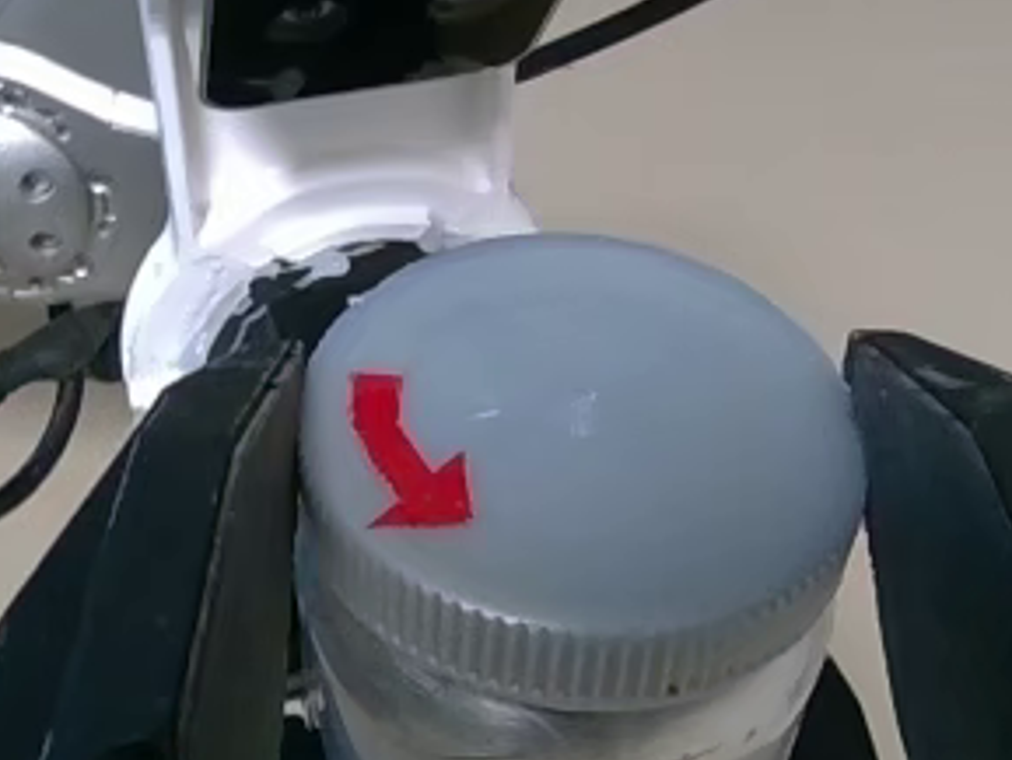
estimated width of the grey round cap near (583, 460) (m): 0.049
camera range to the grey round cap near (583, 460) (m): 0.119
